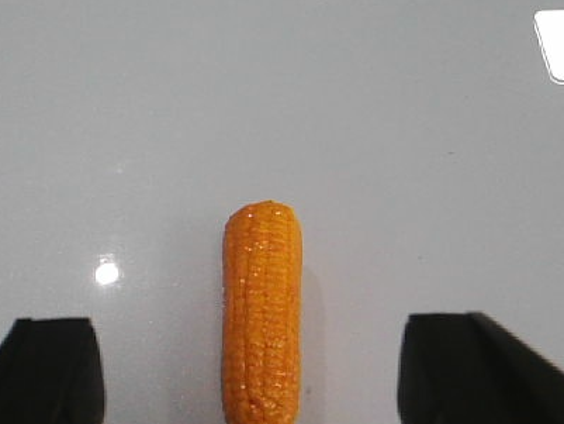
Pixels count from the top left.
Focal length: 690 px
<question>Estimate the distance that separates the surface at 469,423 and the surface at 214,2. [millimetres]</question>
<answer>About 506 millimetres.</answer>
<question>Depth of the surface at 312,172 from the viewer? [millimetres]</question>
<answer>About 451 millimetres.</answer>
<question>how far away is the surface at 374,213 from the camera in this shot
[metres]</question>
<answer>About 0.432 metres.</answer>
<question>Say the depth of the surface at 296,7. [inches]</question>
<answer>About 21.5 inches.</answer>
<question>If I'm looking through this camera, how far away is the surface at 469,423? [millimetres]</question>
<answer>About 92 millimetres.</answer>
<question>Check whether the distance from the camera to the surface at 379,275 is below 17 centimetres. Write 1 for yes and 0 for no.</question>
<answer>0</answer>
